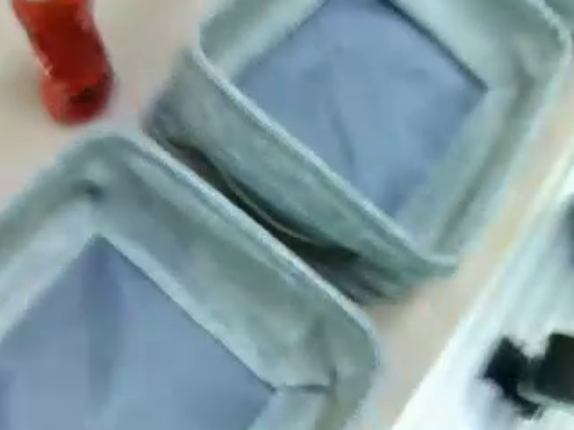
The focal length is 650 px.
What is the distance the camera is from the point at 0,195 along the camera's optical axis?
411mm

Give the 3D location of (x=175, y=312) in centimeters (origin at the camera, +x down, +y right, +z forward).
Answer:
(6.1, -7.2, 41.2)

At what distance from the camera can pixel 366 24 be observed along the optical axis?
0.546 meters

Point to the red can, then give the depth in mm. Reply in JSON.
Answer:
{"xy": [60, 26], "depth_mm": 362}

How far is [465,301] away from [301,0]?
0.905ft

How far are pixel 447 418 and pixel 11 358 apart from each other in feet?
1.349

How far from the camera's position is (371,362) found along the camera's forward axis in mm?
366

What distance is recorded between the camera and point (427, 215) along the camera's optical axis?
0.487 meters

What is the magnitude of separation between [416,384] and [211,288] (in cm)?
16.4

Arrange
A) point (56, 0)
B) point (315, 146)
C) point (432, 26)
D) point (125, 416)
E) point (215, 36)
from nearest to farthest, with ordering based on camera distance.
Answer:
point (56, 0), point (125, 416), point (215, 36), point (315, 146), point (432, 26)

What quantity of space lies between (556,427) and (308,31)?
1.556 feet

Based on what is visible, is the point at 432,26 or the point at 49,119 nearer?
the point at 49,119

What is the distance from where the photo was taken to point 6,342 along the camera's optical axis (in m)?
0.371

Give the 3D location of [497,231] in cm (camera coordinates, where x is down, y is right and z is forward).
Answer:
(1.2, 17.3, 51.9)

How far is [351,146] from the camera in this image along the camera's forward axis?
1.623 ft

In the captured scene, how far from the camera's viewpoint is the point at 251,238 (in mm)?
368

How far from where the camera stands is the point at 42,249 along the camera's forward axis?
0.392m

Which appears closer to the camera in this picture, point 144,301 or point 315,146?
point 144,301
